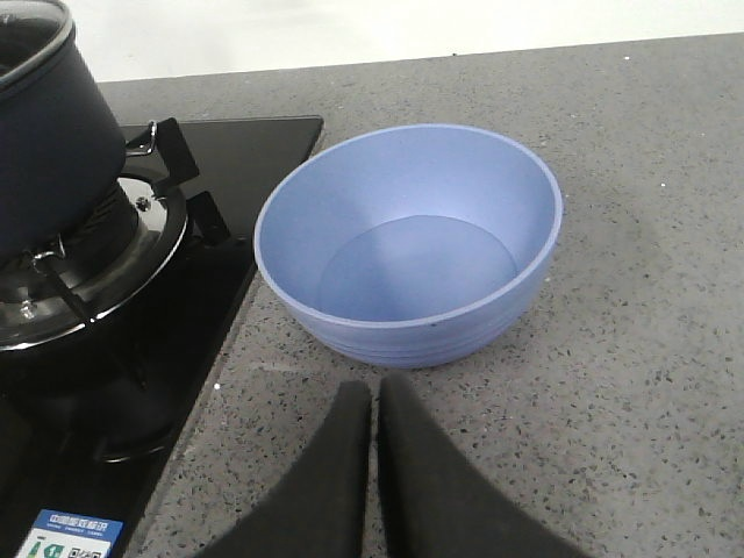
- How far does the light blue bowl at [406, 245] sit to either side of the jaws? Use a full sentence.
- Taken left-right from the claw, the light blue bowl at [406, 245] is located 0.021 meters right.
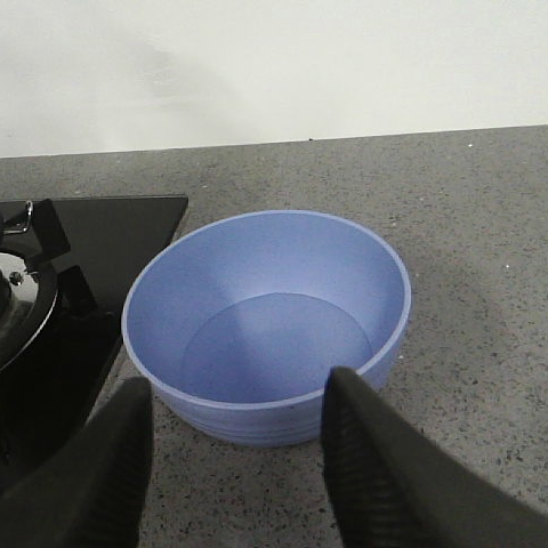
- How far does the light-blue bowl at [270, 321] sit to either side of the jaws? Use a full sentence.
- Taken left-right from the claw, the light-blue bowl at [270, 321] is located 0.022 meters right.
